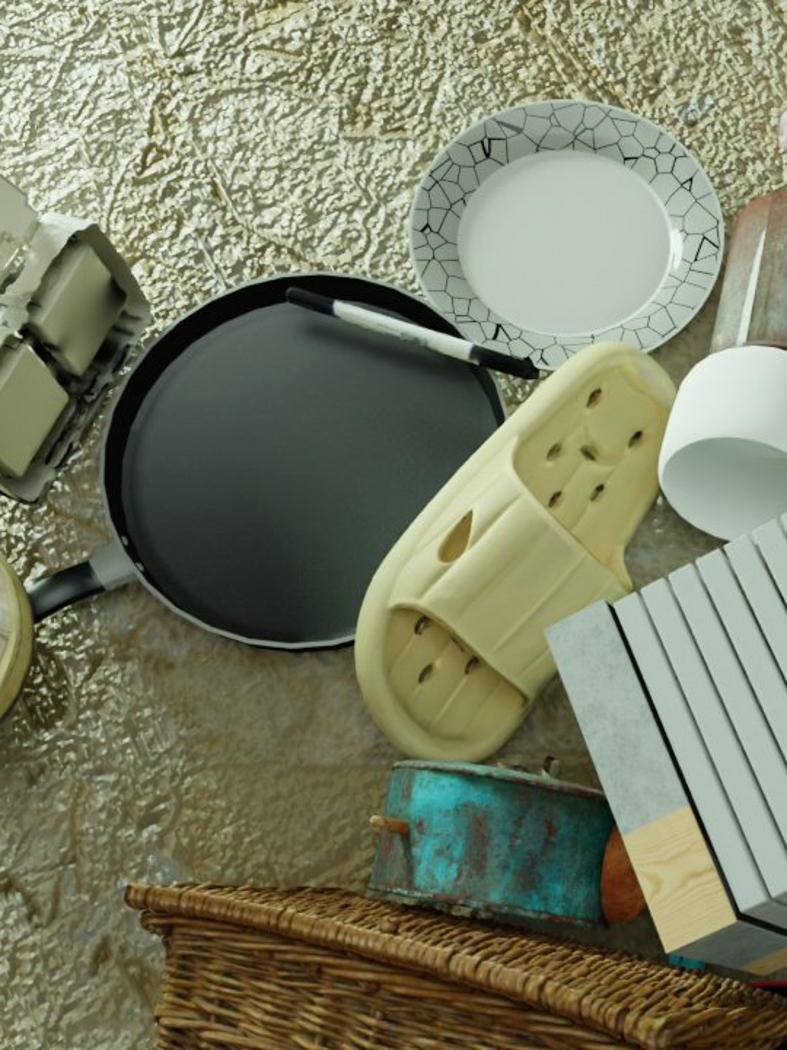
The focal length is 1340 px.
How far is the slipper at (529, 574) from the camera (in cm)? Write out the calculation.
Edges: (665, 374), (380, 731)
Real size parallel to the image plane ≈ 23.7 cm
Apparent size = √((665 − 380)² + (731 − 374)²) = 457 px
Depth = focal length × real size ÷ apparent size = 1340 × 23.7 ÷ 457 = 69.5 cm
